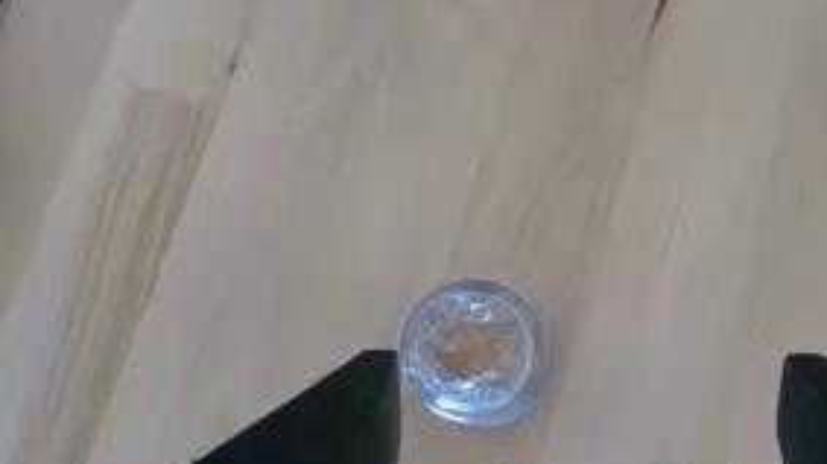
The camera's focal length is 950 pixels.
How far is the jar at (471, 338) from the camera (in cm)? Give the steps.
True size: about 3.9 cm
Edges: (471, 281), (471, 424)
Apparent size = 424 - 281 = 143 px
Distance from the camera = focal length * true size / apparent size = 950 * 3.9 / 143 = 25.9 cm
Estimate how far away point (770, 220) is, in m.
0.314
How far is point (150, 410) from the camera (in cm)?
31.3
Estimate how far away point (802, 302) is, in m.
0.308
